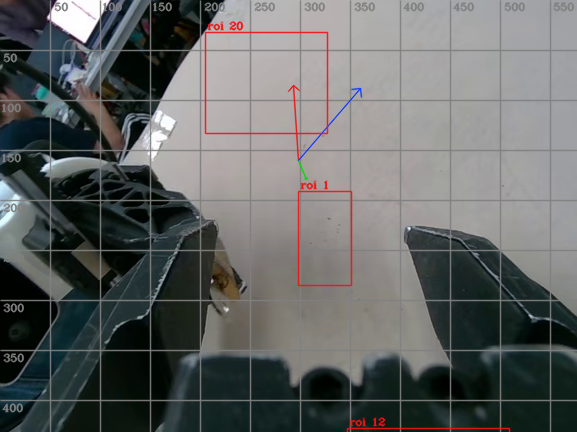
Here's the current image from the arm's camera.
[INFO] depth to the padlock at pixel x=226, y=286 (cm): 13
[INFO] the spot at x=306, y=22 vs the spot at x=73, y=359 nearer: spot at x=73, y=359
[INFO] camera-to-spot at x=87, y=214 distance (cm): 14
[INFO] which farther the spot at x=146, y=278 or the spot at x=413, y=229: spot at x=413, y=229
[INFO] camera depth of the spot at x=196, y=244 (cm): 8
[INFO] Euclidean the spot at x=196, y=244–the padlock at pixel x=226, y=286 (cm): 5
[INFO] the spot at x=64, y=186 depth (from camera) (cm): 16
